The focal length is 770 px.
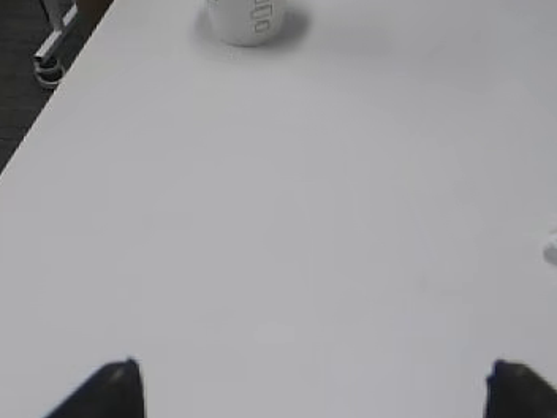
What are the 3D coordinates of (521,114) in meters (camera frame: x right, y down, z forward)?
(0.172, -0.067, 0.547)

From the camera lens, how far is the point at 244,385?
40.2cm

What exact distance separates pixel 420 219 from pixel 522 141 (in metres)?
0.11

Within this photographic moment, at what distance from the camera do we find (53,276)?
1.497ft

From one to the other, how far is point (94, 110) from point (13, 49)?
4.669 feet

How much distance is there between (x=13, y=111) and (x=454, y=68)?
1.32 m

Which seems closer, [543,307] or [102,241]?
[543,307]

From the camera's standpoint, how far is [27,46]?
1868mm

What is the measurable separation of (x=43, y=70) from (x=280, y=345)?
1452 millimetres

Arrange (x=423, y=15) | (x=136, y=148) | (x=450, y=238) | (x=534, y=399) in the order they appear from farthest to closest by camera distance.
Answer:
1. (x=423, y=15)
2. (x=136, y=148)
3. (x=450, y=238)
4. (x=534, y=399)

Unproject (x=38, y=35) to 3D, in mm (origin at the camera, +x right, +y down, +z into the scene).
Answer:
(-577, -417, 1899)

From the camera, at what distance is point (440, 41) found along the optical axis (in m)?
0.61

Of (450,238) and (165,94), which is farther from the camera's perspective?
(165,94)

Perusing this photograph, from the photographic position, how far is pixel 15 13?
1969 millimetres

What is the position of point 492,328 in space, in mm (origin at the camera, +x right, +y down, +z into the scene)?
(117, 65, 422)

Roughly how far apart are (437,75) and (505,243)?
0.555ft

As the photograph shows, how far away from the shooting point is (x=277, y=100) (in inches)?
22.26

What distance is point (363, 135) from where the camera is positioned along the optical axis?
0.54 meters

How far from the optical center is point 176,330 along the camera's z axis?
0.43m

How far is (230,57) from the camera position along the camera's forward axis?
602mm

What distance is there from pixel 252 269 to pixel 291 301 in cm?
3.3

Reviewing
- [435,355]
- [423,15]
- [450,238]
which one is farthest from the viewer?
[423,15]

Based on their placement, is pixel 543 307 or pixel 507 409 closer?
pixel 507 409
